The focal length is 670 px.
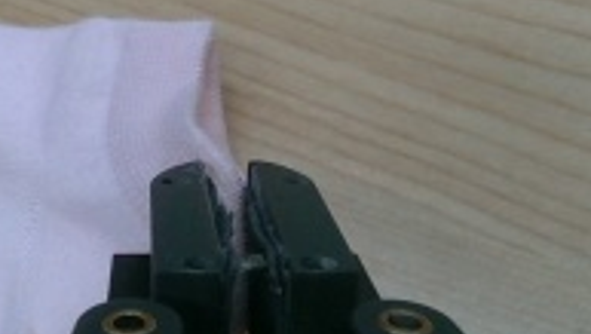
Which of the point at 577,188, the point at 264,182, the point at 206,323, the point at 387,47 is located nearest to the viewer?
the point at 206,323

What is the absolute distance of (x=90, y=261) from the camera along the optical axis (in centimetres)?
10.5

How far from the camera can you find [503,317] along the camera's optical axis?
112mm

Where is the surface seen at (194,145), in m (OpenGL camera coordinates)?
(-0.017, 0.004, -0.110)

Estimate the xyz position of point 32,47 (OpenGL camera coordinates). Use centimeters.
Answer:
(-6.1, 2.8, -14.6)

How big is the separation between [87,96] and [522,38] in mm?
86

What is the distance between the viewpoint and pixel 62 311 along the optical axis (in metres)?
0.100

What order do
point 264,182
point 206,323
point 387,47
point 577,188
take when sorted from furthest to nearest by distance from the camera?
point 387,47 → point 577,188 → point 264,182 → point 206,323

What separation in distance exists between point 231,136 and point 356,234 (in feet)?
0.102

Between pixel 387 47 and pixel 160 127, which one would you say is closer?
pixel 160 127

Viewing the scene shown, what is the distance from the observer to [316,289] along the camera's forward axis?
0.250 ft

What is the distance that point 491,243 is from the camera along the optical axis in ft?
0.391

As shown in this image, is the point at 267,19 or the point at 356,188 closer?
the point at 356,188

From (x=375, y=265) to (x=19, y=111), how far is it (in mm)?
76

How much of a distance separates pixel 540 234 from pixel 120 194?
2.76 inches

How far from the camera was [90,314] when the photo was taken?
0.069 meters

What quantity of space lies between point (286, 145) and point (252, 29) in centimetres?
3.3

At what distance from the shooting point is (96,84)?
0.128m

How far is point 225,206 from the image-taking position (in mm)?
97

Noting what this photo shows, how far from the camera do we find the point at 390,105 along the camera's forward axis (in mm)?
137

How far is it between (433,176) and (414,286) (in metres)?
0.022

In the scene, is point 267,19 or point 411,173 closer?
point 411,173

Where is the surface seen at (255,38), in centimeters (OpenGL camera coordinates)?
(-0.9, 2.9, -15.0)
